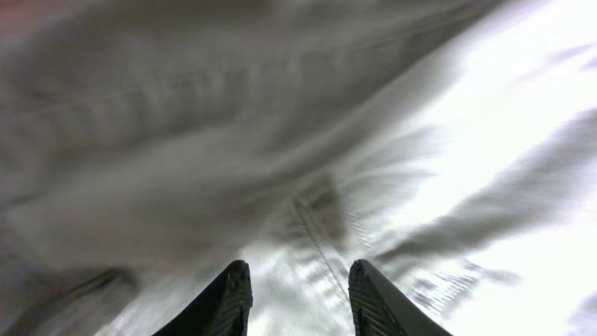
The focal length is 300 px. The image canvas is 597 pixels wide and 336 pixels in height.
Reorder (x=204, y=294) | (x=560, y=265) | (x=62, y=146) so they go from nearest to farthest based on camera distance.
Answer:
(x=204, y=294) → (x=62, y=146) → (x=560, y=265)

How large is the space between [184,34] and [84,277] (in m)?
0.10

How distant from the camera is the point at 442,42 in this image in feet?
0.37

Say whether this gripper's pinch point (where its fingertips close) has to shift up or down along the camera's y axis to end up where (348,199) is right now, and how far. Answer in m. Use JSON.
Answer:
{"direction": "up", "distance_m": 0.021}

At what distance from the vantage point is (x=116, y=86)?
9.8 cm

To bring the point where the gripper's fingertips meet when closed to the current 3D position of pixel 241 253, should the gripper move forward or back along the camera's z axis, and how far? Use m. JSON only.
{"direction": "forward", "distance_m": 0.024}

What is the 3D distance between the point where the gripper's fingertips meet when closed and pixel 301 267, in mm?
31

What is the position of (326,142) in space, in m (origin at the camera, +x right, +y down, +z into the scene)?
(0.009, -0.010, 0.115)

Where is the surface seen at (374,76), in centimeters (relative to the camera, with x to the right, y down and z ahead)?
(2.7, -3.4, 11.2)

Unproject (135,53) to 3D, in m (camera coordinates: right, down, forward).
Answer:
(-0.053, -0.037, 0.097)

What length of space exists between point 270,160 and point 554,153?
126mm

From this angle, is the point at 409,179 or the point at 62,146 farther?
the point at 409,179

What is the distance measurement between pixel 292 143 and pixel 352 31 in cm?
4.5

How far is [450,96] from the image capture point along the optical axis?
0.390ft

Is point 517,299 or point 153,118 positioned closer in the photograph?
point 153,118

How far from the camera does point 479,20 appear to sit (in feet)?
0.37

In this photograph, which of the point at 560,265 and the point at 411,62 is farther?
the point at 560,265

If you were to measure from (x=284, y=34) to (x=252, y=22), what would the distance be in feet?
0.04

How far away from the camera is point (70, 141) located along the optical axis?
100 millimetres

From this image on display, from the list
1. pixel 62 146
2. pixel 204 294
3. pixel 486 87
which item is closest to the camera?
pixel 204 294

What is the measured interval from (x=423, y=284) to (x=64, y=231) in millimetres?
146

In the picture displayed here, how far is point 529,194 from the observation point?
137mm

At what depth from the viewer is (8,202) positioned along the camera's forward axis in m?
0.10

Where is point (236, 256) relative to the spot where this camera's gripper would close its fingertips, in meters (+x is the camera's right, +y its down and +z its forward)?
(-0.024, 0.001, 0.024)

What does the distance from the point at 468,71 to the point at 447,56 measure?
11 millimetres

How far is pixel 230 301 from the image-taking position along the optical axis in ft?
0.23

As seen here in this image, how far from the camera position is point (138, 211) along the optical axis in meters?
0.11
